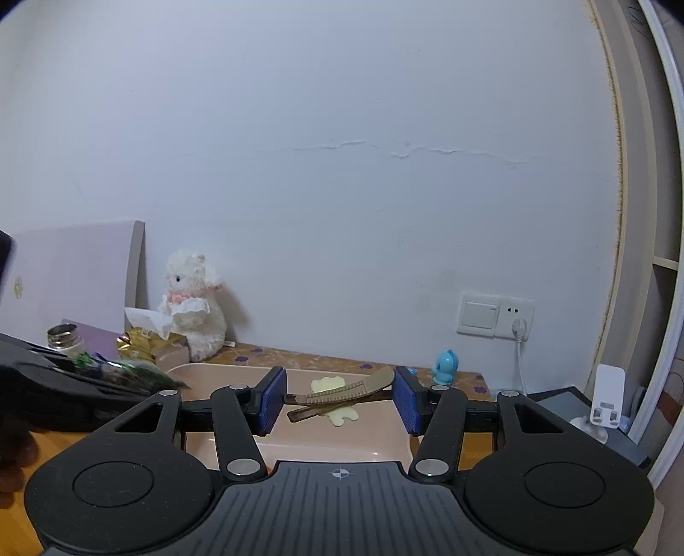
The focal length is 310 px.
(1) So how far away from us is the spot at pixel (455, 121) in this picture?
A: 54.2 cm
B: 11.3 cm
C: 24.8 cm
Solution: A
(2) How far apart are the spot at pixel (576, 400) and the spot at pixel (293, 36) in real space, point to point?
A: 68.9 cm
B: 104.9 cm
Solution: B
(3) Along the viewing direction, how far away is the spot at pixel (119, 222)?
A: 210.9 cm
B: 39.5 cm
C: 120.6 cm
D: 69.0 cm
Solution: D
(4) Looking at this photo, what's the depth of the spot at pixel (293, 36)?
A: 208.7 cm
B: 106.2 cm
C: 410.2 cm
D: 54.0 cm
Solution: D
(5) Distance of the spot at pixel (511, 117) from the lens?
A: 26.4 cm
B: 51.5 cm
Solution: B
